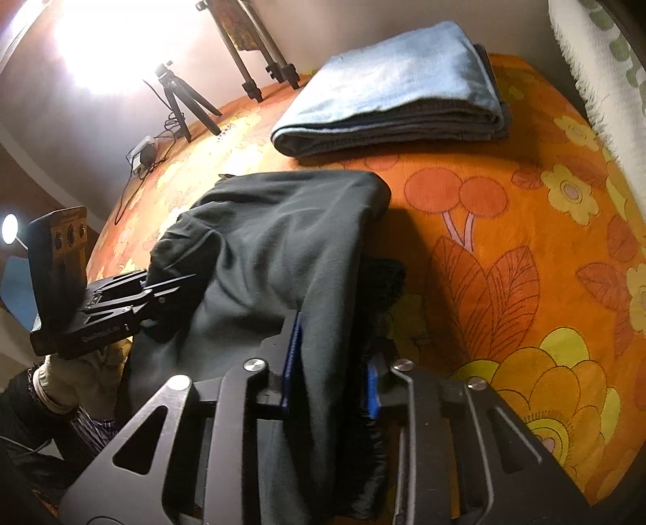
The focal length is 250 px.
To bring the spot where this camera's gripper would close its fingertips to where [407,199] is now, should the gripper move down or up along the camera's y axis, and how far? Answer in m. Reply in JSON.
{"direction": "up", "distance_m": 0.084}

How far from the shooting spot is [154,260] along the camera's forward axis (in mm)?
181

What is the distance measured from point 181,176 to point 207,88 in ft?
0.858

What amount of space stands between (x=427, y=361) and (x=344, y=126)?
0.204 metres

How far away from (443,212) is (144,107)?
2.466 ft

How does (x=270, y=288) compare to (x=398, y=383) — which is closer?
(x=398, y=383)

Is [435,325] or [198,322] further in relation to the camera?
[198,322]

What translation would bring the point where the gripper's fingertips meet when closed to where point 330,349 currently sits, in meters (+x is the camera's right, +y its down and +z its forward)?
(0.000, 0.000, -0.030)

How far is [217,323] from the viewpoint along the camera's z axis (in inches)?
6.28

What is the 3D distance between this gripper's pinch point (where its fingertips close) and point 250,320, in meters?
0.057

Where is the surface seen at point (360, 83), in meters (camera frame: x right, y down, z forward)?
(0.040, -0.212, 0.246)

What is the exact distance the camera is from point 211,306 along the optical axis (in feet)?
0.550

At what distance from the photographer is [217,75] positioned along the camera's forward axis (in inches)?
15.94

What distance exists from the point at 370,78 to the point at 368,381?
31.2 centimetres

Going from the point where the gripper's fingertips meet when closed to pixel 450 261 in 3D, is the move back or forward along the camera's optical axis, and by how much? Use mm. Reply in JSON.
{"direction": "forward", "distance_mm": 24}

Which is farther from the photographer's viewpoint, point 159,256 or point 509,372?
point 159,256

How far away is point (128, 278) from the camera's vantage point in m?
0.188

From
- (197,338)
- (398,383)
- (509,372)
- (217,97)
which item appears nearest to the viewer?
(398,383)

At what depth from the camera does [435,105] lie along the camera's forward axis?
0.544 ft

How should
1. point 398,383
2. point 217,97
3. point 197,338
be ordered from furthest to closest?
point 217,97, point 197,338, point 398,383

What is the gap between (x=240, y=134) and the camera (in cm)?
35.6

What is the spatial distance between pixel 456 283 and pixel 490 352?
0.050 meters

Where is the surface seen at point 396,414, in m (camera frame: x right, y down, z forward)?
(0.021, 0.048, 0.066)

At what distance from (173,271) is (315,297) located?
14.4cm

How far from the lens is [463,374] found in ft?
0.392

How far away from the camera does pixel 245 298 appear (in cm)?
15.7

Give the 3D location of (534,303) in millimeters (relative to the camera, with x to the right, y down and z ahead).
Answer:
(132, 28, 119)
